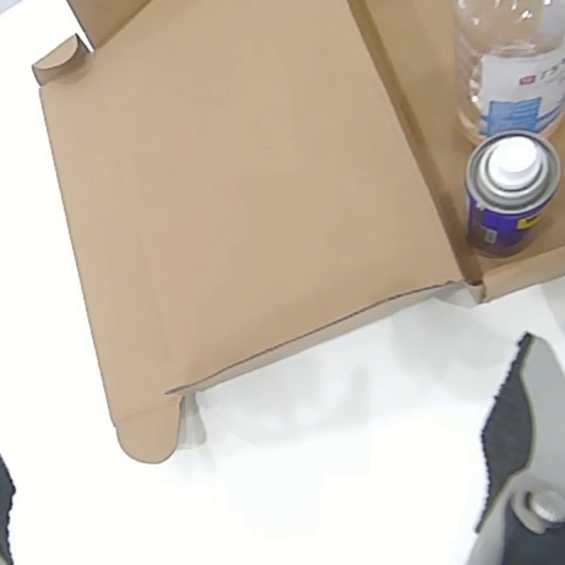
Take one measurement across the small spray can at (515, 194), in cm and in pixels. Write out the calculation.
True span ≈ 4.2 cm
Opposite edges: (466, 194), (555, 194)
Apparent span = 555 − 466 = 89 px
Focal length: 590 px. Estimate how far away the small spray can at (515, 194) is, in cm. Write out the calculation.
Depth = focal length × true span ÷ apparent span = 590 × 4.2 ÷ 89 = 27.8 cm
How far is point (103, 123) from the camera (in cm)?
47.8
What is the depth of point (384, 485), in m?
0.381
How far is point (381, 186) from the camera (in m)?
0.347
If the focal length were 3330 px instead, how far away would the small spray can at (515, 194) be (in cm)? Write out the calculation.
Depth = focal length × true span ÷ apparent span = 3330 × 4.2 ÷ 89 = 157.1 cm
